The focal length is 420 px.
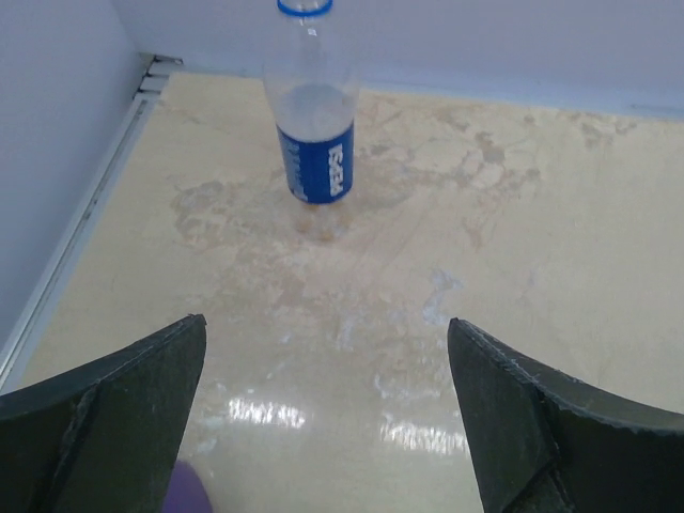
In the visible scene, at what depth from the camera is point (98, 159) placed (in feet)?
1.584

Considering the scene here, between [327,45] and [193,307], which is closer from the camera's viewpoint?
[327,45]

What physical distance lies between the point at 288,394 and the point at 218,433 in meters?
0.061

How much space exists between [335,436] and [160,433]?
238 millimetres

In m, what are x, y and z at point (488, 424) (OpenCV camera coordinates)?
(0.037, 0.043, 0.109)

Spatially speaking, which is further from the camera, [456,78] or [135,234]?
[456,78]

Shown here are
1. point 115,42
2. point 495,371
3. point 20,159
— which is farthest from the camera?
point 115,42

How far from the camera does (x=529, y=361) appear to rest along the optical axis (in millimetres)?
104

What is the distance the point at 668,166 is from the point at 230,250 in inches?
18.87

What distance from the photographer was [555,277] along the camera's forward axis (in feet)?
1.284

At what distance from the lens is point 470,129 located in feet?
1.568

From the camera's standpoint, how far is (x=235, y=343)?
363mm

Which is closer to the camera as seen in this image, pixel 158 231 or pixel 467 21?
pixel 158 231

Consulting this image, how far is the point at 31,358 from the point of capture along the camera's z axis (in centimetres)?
35.8

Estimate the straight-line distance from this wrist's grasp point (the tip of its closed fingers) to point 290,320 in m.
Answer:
0.231

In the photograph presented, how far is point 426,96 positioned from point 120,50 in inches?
15.34

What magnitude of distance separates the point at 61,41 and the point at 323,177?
344mm

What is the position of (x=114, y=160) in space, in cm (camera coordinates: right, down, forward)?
(-26.7, -11.3, 47.1)

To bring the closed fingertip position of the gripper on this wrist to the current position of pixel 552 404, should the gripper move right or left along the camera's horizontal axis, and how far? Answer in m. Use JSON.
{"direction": "right", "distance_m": 0.047}

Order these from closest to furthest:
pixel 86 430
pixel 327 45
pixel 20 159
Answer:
pixel 86 430
pixel 327 45
pixel 20 159

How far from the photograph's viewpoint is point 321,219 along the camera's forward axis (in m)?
0.421

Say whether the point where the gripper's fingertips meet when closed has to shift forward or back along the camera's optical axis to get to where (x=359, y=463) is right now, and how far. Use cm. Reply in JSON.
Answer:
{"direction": "forward", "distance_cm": 17.1}

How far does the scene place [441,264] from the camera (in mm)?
398

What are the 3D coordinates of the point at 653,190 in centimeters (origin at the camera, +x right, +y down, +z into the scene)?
(32.4, -7.3, 43.8)

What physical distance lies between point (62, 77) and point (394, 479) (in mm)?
507

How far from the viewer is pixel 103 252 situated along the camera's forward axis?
1.330 ft

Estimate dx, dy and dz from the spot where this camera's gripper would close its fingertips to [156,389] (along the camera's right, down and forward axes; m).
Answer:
(-0.043, 0.010, -0.038)
